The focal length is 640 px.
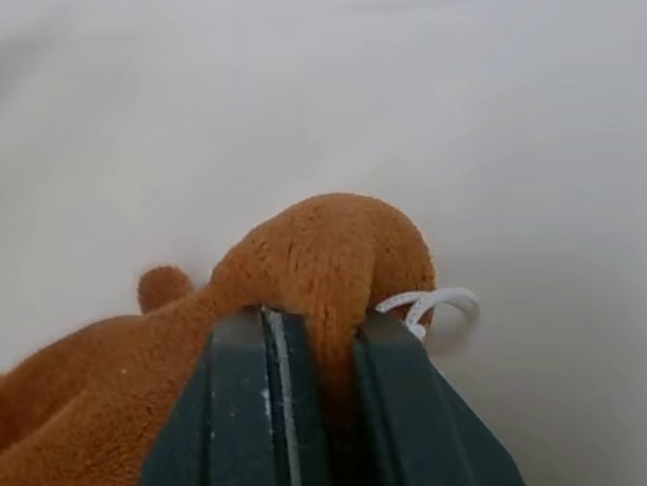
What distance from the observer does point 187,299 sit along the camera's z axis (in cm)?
11.6

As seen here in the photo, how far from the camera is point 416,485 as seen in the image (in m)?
0.061

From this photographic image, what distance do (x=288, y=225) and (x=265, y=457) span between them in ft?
0.153

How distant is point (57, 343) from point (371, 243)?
78 mm

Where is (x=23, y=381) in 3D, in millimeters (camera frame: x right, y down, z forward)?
(-66, 30, 133)

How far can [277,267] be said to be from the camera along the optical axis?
9.6 cm

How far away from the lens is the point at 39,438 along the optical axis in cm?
10.4

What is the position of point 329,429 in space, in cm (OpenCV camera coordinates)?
(0.1, 2.2, 7.5)

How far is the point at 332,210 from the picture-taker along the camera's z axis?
0.102 metres

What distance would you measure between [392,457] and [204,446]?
1.9cm

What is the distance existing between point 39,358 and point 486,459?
0.106 metres

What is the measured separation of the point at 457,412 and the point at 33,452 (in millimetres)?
71

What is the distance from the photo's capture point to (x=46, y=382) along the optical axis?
12.9 centimetres

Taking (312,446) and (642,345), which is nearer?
(312,446)

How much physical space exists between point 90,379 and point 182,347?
0.92 inches

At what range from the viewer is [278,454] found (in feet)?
0.202

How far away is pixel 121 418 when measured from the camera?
0.335 feet

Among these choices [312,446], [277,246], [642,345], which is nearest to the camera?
[312,446]

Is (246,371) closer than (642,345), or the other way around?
(246,371)

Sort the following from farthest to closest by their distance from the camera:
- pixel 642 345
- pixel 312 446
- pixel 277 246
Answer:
pixel 642 345
pixel 277 246
pixel 312 446

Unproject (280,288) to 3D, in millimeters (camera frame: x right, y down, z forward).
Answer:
(-6, 7, 93)

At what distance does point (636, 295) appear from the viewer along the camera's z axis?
0.143 meters
